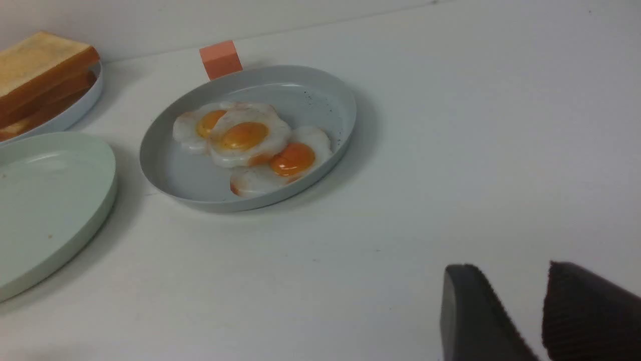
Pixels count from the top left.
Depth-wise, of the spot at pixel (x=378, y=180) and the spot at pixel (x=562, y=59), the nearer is the spot at pixel (x=378, y=180).
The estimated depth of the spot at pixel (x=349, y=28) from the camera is 517 mm.
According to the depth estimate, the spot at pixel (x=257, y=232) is 317 mm from the camera.
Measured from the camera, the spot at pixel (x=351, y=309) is 261 mm away.
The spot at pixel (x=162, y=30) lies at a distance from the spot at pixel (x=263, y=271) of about 388 mm.
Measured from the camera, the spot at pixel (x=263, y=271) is 292 mm away.
